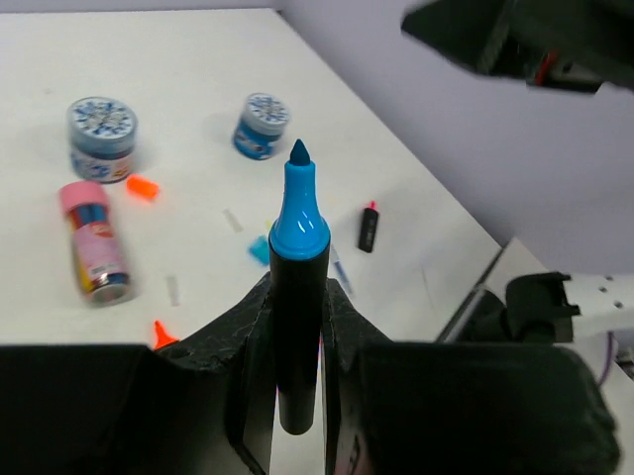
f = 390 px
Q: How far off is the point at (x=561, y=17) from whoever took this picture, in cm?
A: 16.4 cm.
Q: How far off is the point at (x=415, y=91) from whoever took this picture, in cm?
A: 76.4 cm.
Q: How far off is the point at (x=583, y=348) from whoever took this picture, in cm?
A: 67.3 cm.
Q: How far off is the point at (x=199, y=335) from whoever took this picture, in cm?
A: 8.4 cm.
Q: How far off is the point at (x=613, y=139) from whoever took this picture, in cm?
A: 60.3 cm.
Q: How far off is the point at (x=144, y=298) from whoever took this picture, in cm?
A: 39.3 cm.
